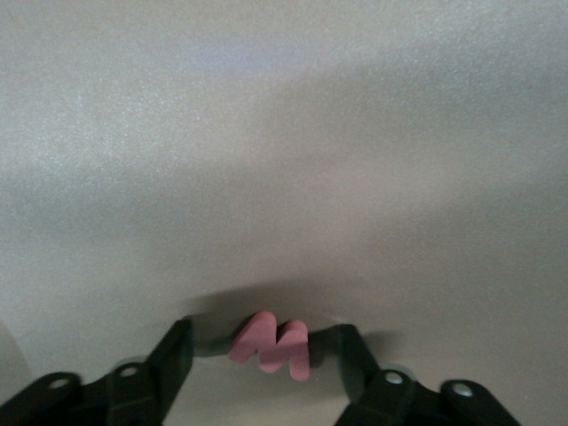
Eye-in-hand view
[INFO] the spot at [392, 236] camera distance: 13 cm
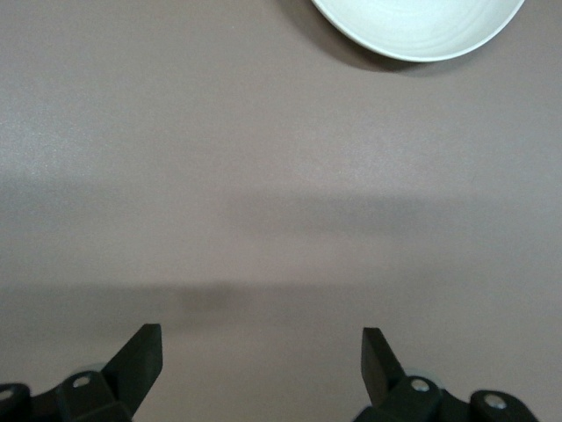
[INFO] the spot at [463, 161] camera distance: 28 cm
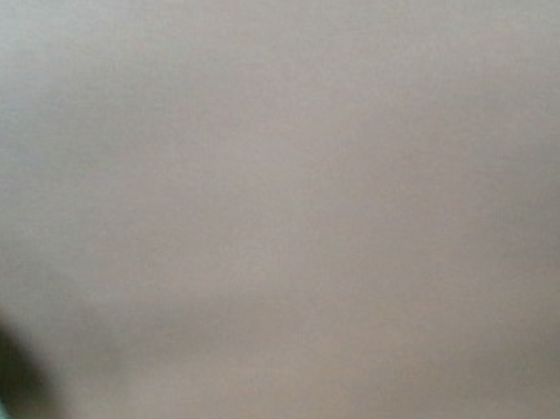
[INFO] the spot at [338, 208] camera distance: 29 cm
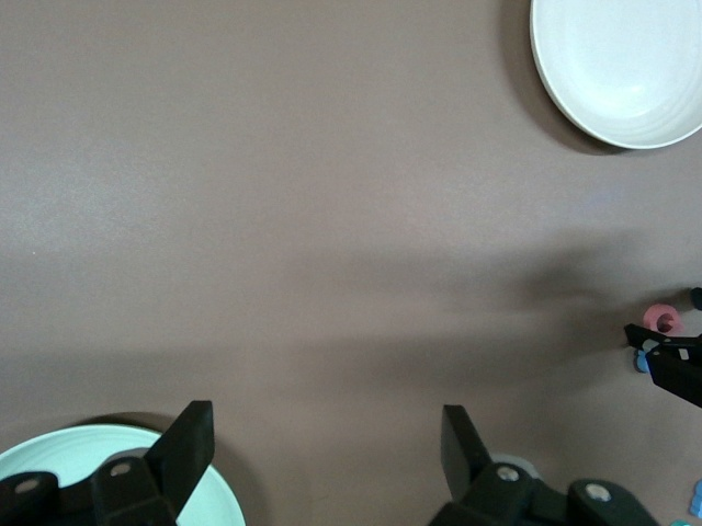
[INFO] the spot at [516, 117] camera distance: 35 cm
